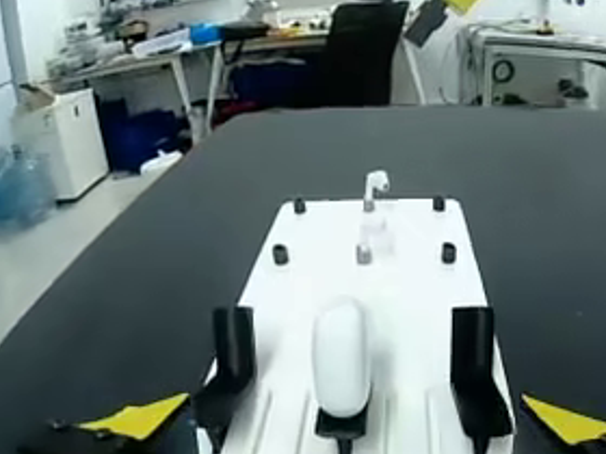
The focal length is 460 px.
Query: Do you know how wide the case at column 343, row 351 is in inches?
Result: 0.9 in
